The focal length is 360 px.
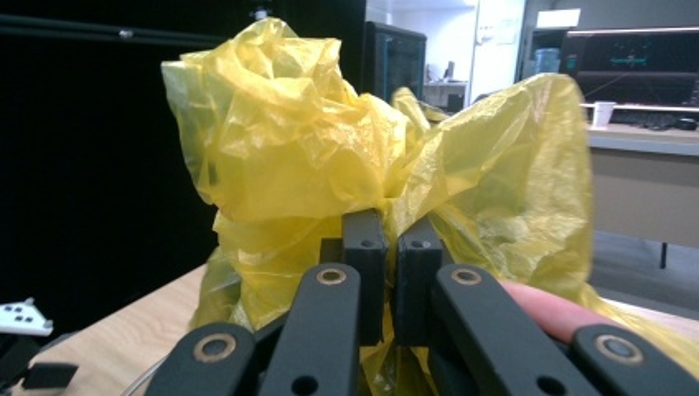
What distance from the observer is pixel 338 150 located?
9.5 centimetres

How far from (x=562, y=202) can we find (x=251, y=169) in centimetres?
9.1

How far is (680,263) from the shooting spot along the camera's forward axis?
1.904 meters

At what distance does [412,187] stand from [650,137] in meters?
1.692

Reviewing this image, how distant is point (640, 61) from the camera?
5.368 ft

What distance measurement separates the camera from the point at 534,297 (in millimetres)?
75

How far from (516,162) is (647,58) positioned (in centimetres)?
209.9

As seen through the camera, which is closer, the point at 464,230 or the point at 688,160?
the point at 464,230

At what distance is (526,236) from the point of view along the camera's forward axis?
0.341 ft

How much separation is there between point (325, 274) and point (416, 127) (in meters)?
0.067

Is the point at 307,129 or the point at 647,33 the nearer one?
the point at 307,129

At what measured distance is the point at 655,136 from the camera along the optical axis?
134.7 cm

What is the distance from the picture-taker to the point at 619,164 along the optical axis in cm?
138.0

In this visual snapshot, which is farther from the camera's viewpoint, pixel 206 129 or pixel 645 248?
pixel 645 248

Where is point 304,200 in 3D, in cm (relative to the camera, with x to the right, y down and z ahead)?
(-1.2, 0.1, 9.6)

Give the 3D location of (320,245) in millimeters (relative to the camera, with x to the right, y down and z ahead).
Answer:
(-8, 13, 101)

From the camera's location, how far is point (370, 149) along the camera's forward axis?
0.099 meters

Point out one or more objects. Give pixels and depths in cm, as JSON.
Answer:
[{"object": "bag", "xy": [363, 165], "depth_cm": 9.7}]
